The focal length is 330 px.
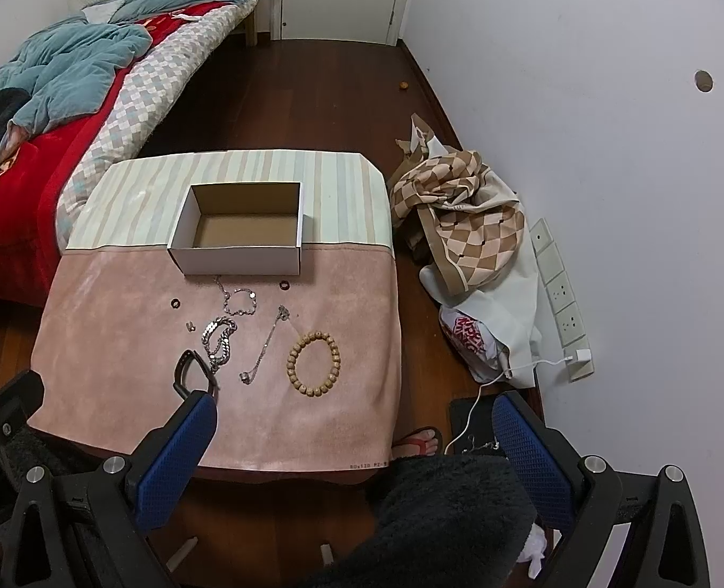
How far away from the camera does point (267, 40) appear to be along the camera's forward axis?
182.8cm

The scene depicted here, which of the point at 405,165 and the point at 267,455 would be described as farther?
the point at 405,165

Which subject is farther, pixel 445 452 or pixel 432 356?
pixel 432 356

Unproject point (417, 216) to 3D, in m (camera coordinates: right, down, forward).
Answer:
(0.158, -0.221, 0.914)

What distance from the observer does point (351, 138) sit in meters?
1.33

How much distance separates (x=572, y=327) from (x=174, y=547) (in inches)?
45.98

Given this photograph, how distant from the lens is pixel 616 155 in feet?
1.69

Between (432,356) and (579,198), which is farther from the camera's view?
(432,356)

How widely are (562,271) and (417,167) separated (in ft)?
1.67

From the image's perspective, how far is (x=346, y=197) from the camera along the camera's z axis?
0.55 meters

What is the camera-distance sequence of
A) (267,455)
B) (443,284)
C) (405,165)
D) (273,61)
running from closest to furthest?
1. (267,455)
2. (443,284)
3. (405,165)
4. (273,61)

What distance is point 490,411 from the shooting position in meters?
0.83

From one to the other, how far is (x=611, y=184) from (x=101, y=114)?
1233 mm

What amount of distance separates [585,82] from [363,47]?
6.320 feet

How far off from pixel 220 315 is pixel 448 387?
2.207ft

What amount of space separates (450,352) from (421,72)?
167.5 cm

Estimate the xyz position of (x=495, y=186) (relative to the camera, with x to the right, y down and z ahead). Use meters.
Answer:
(0.413, -0.333, 0.923)

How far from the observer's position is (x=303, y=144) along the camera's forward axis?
4.169 ft

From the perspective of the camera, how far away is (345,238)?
19.97 inches

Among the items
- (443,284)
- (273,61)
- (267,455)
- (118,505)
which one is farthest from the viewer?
(273,61)

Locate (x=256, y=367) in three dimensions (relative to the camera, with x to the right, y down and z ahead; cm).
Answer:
(-13.3, 9.3, 39.7)

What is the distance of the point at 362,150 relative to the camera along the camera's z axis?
1.30m

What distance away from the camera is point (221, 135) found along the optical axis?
4.080ft
